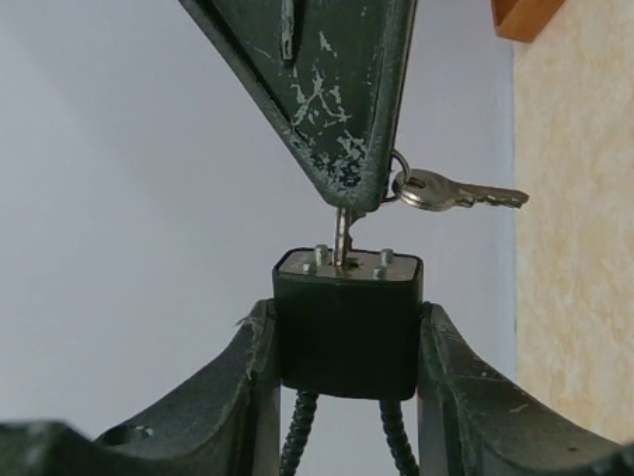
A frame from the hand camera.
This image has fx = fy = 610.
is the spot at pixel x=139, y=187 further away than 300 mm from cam Yes.
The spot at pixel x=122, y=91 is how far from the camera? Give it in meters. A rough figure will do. 0.68 m.
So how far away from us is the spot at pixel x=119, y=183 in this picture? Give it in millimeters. 670 mm.
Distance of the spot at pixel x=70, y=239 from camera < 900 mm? Yes.
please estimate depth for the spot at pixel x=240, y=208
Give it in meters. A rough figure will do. 0.69 m.
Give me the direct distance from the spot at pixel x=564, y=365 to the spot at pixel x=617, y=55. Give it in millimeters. 309 mm.
